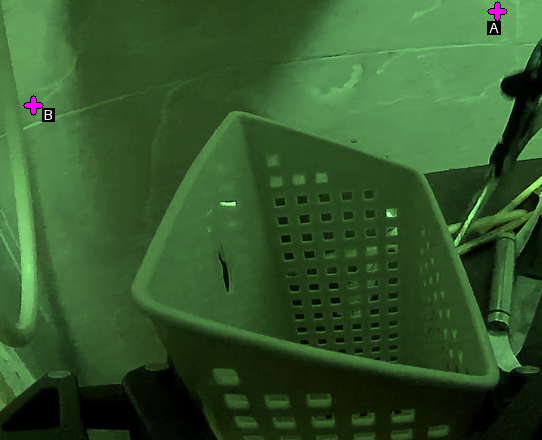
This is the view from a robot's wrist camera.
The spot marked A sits 378 millimeters from the camera.
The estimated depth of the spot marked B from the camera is 399 millimeters.
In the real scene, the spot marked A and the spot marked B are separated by 475 millimeters, point to point.
